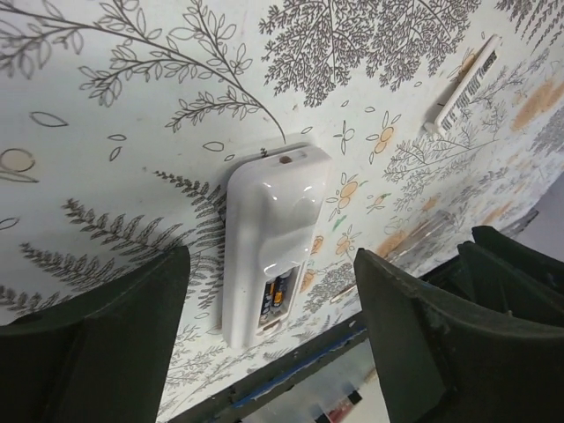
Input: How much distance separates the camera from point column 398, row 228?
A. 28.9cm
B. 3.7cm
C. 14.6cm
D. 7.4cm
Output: A.
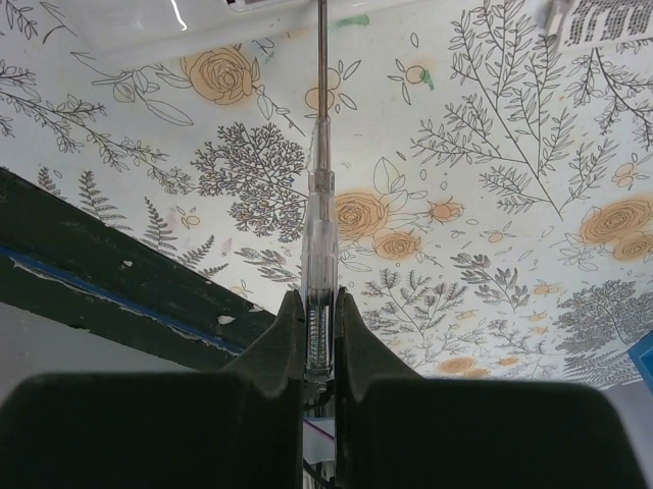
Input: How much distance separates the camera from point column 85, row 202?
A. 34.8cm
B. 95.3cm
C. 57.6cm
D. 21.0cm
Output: D.
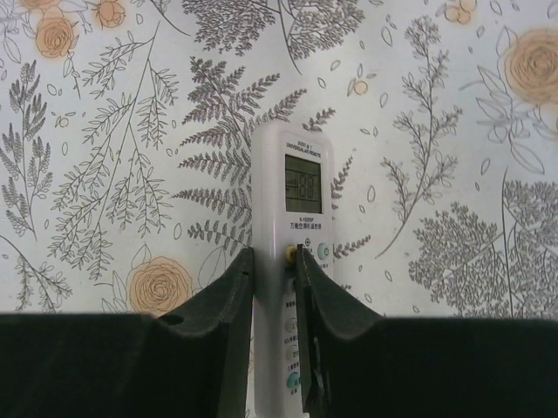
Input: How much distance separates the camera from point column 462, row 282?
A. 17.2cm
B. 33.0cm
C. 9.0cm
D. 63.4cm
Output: A.
